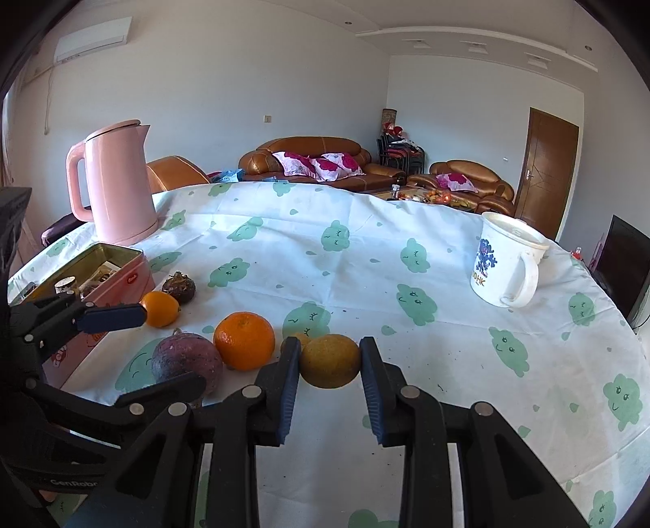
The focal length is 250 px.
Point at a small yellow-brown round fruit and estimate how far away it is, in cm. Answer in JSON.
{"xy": [330, 360], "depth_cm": 10.5}
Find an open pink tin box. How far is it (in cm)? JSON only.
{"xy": [118, 264], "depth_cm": 26.9}
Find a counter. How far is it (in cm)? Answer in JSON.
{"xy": [406, 252], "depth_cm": 35.3}
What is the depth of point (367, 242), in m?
0.367
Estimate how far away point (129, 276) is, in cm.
20.9
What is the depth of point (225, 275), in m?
0.279
